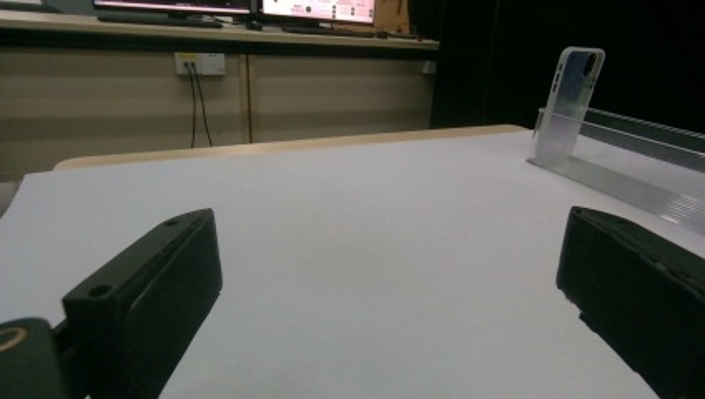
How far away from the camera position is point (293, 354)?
196mm

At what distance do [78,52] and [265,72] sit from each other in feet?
2.012

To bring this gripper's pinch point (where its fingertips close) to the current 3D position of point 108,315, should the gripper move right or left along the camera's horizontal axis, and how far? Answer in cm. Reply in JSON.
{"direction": "left", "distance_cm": 4.8}

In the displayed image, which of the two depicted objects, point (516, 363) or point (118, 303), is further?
point (516, 363)

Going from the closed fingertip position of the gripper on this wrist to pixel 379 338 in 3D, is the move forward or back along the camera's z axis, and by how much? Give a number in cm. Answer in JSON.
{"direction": "forward", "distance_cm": 9.7}

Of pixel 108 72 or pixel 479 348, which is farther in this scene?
pixel 108 72

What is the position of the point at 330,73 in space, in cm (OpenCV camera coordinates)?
(-10.4, -56.7, 162.3)

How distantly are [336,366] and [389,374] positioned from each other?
0.028 metres

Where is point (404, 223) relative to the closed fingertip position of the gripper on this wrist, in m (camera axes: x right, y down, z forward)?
(0.037, 0.014, 0.212)

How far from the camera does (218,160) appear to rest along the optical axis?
0.411 meters

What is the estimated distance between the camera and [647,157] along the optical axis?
37.4 cm

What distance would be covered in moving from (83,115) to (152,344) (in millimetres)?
1467

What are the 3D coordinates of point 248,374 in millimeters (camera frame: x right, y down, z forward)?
(-53, 89, 183)

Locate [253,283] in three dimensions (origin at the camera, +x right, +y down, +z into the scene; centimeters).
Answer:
(-6.6, 5.6, 24.1)

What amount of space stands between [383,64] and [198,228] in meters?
1.797

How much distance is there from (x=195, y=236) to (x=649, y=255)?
0.092 metres

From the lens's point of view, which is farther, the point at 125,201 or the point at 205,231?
the point at 125,201

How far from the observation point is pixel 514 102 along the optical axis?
4.321ft

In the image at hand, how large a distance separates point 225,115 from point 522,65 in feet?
3.736

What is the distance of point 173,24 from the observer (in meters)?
1.407

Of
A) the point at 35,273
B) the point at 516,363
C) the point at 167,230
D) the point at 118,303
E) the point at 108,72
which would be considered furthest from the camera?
the point at 108,72

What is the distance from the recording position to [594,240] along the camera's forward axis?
0.261 feet

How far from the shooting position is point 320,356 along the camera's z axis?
0.642 feet

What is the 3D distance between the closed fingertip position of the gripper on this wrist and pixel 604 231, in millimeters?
58

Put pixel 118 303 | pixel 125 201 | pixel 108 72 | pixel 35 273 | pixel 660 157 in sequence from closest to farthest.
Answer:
pixel 118 303, pixel 35 273, pixel 125 201, pixel 660 157, pixel 108 72

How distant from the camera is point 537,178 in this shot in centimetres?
44.5

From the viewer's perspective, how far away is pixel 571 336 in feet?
0.731
